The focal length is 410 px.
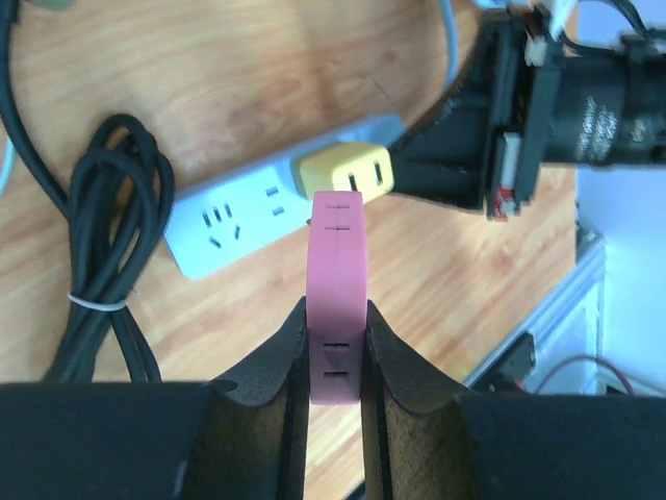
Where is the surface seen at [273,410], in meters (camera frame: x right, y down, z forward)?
(-0.007, 0.017, 0.042)

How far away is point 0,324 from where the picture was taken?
19.9 centimetres

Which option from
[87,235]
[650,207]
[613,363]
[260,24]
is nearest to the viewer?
[87,235]

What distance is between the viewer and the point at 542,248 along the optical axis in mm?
511

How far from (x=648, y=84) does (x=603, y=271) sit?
55.7 centimetres

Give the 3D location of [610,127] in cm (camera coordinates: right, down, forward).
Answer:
(12.8, -5.9, 19.0)

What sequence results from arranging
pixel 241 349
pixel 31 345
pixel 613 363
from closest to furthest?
pixel 31 345 < pixel 241 349 < pixel 613 363

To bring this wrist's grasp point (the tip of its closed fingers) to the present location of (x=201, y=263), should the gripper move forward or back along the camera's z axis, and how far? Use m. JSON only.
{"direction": "forward", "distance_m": 0.074}

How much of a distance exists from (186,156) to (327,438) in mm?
273

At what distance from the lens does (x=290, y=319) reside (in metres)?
0.117

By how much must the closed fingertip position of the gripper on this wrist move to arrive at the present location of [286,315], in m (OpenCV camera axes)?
(-0.039, 0.026, 0.153)

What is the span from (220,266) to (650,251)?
621mm

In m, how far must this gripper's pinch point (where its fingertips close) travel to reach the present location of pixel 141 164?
0.117

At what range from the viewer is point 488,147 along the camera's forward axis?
215mm

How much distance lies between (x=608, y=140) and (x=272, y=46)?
189 mm

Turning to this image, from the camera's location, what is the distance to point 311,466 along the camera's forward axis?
0.366m

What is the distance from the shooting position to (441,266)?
0.397 metres

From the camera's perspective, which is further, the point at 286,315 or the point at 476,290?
the point at 476,290

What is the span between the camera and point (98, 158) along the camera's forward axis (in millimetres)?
175

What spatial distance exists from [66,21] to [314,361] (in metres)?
0.191

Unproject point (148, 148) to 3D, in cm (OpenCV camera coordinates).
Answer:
(-8.9, -4.9, 18.8)

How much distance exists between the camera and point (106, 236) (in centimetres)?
19.5

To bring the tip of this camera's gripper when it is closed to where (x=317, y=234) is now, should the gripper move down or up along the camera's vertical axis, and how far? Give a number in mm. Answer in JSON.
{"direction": "up", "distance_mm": 26}

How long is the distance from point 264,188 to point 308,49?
96 millimetres

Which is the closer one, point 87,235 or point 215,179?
point 87,235

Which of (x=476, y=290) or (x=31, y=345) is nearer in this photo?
(x=31, y=345)

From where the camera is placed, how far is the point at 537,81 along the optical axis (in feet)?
0.580
